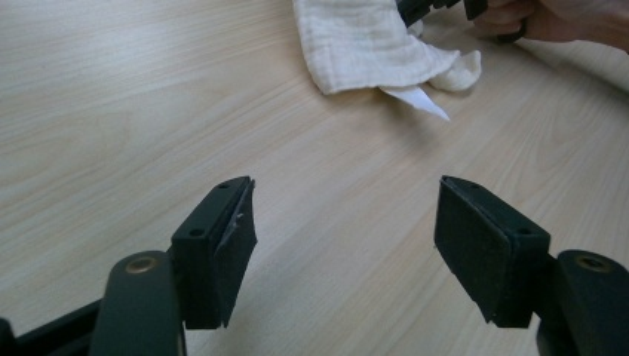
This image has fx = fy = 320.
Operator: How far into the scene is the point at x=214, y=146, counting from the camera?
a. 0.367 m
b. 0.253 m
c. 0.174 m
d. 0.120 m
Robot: c
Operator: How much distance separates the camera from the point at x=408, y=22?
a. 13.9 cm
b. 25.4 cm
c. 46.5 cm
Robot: b
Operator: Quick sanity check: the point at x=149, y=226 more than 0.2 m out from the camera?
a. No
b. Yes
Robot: a
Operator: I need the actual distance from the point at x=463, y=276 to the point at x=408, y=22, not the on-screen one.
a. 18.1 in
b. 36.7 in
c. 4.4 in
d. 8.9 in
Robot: d
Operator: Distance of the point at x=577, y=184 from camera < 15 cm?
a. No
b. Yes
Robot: a
